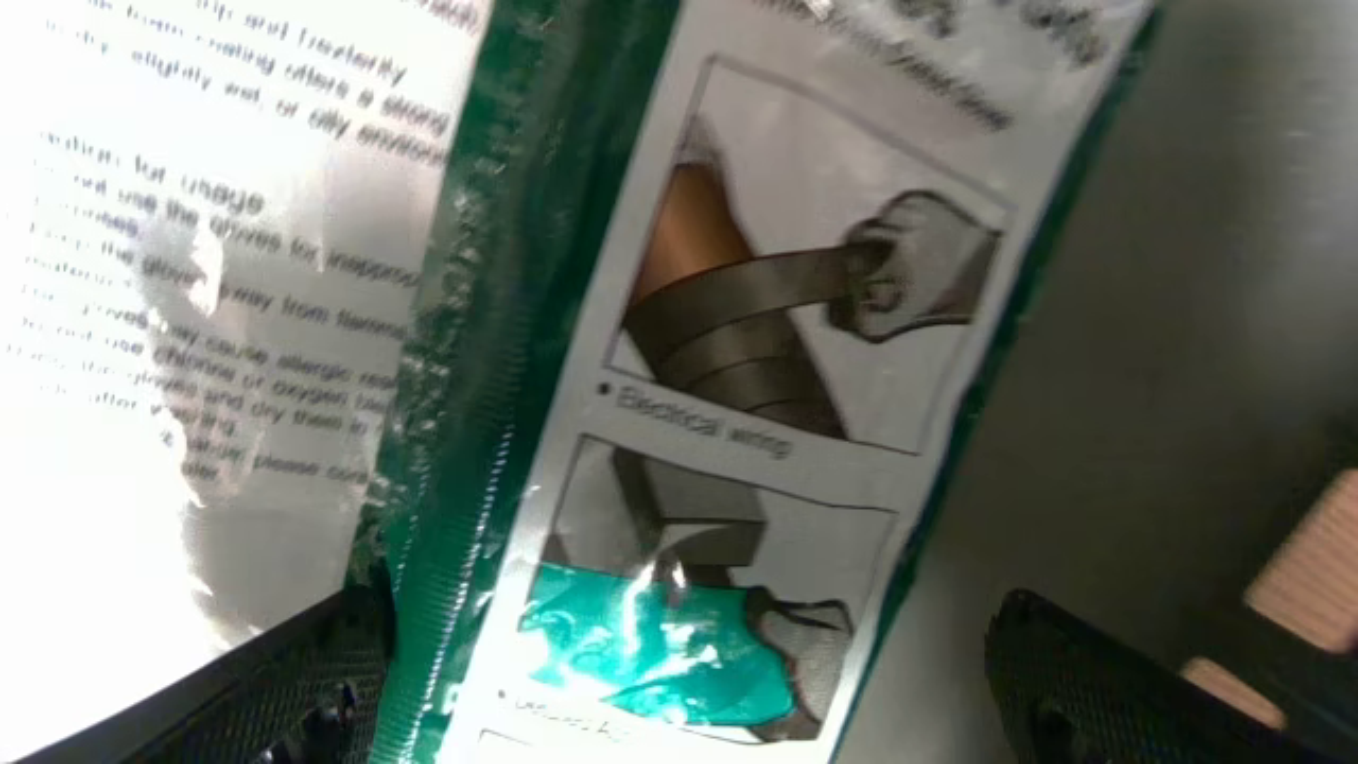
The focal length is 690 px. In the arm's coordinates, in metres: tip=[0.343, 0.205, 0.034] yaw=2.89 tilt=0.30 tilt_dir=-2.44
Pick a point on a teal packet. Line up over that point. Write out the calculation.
Teal packet: pixel (620, 304)
Spot straight below the gripper: (660, 570)
Offset right in the image: about -0.007 m
Offset up in the image: about 0.044 m
Image right, in the arm's axes = (cos(yaw), sin(yaw)) = (cos(2.89), sin(2.89)) = (-0.969, 0.249)
Image up, in the arm's axes = (-sin(yaw), cos(yaw)) = (-0.249, -0.969)
Move = offset right * image right + offset up * image up = -0.007 * (-0.969, 0.249) + 0.044 * (-0.249, -0.969) = (-0.004, -0.044) m
New position = tip + move = (0.343, 0.205) + (-0.004, -0.044) = (0.339, 0.161) m
Length of the move = sqrt((-0.004)^2 + (-0.044)^2) = 0.044 m
Lined up to begin with (within 0.02 m)? 0.044 >= 0.02, so no
